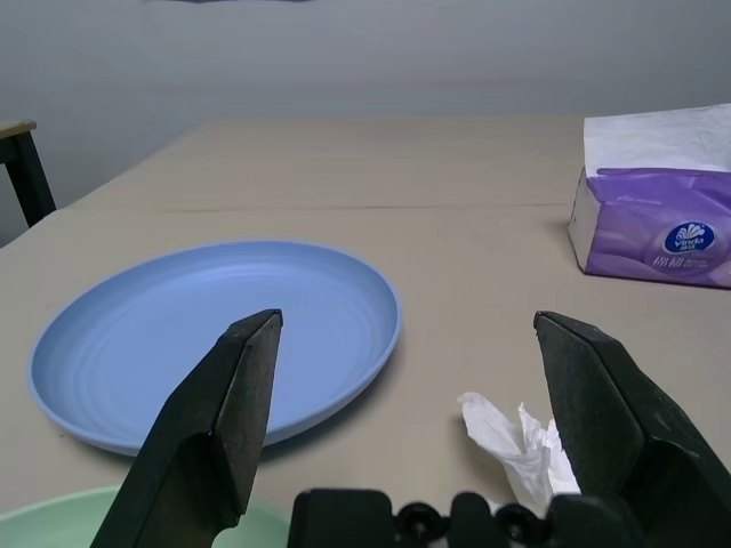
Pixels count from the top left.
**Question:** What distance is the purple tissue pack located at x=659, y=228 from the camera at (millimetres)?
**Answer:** 299 mm.

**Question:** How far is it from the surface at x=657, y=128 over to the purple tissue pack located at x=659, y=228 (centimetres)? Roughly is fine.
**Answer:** 8 cm.

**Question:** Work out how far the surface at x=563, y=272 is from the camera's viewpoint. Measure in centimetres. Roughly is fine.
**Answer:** 34 cm.

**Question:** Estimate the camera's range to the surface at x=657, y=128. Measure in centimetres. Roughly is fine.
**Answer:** 33 cm.

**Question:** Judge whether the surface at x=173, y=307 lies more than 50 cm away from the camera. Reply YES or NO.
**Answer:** NO.

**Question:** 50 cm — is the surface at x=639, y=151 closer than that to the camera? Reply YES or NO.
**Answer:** YES.

